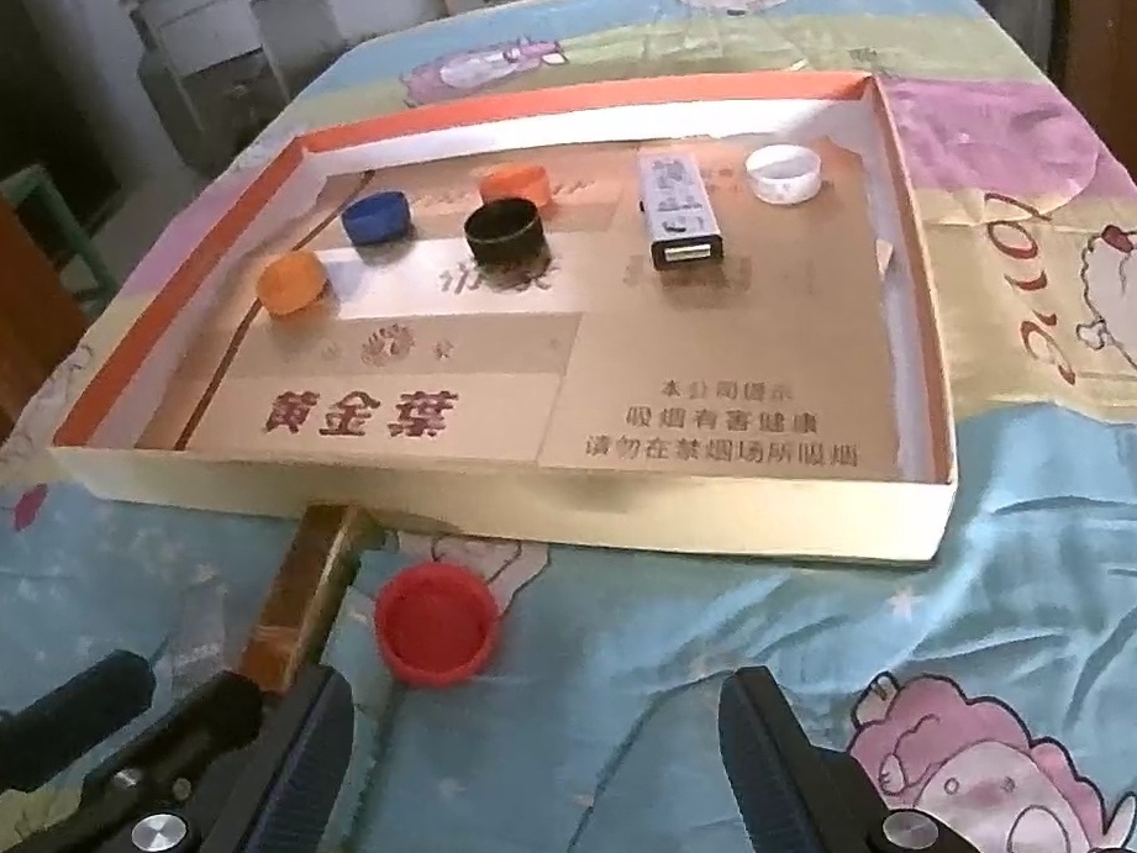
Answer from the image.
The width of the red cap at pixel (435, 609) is 31 mm.
